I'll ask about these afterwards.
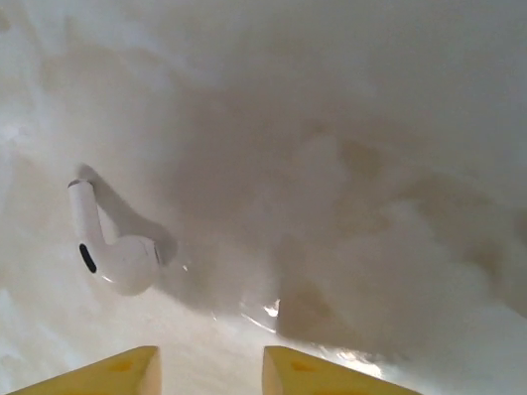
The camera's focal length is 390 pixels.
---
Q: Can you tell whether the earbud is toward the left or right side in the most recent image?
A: Left
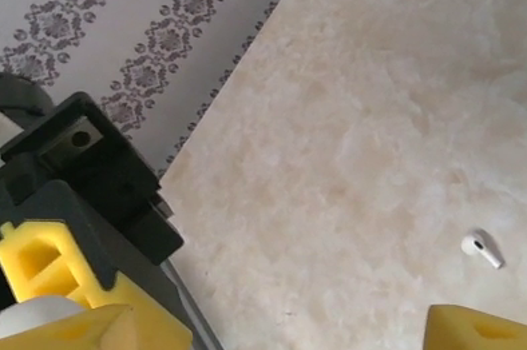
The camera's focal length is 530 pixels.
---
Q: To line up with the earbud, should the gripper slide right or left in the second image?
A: Right
